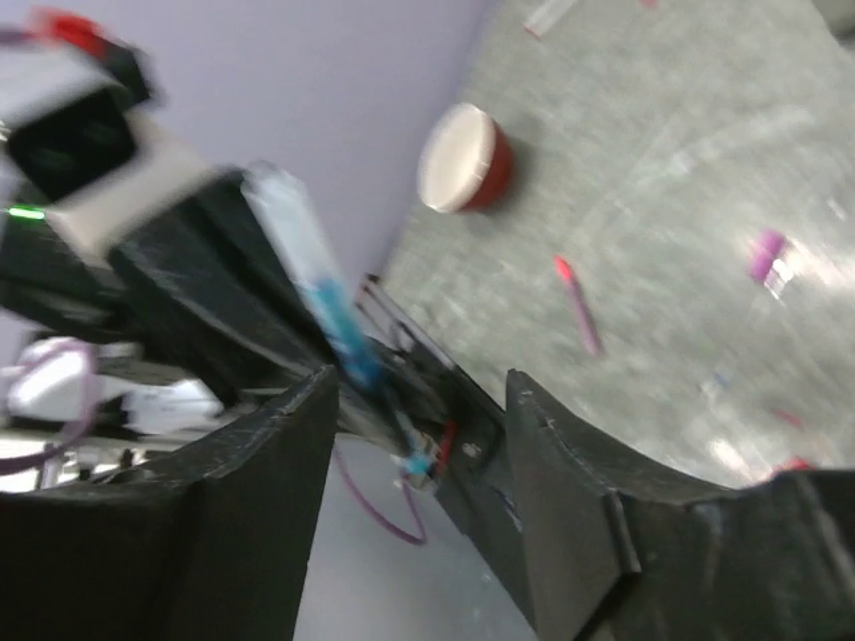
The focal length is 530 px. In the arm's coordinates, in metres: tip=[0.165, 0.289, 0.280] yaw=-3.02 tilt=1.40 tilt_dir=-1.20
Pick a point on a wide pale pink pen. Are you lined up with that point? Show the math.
Wide pale pink pen: pixel (589, 334)
Going straight down, the gripper lands at: (827, 457)
Gap right in the picture ~ -0.148 m
Gap up in the picture ~ 0.119 m
Picture right, in the arm's axes = (cos(yaw), sin(yaw)) = (cos(-3.02), sin(-3.02)) = (-0.993, -0.121)
Picture up, in the arm's axes = (-sin(yaw), cos(yaw)) = (0.121, -0.993)
Move = gap right * picture right + gap up * picture up = -0.148 * (-0.993, -0.121) + 0.119 * (0.121, -0.993) = (0.161, -0.100) m
Target = tip + move = (0.165, 0.289) + (0.161, -0.100) = (0.326, 0.189) m
Distance to move = sqrt(0.161**2 + (-0.100)**2) = 0.190 m
Lined up (within 0.02 m)? 0.190 >= 0.02, so no
